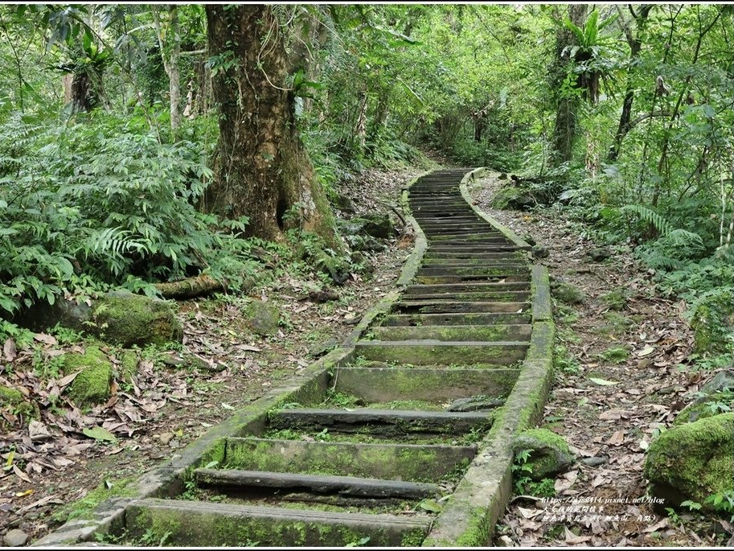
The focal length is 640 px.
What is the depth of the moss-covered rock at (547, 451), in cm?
358.6
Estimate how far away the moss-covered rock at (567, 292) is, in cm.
772.7
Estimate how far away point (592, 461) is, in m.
3.705
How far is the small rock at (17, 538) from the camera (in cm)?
297.5
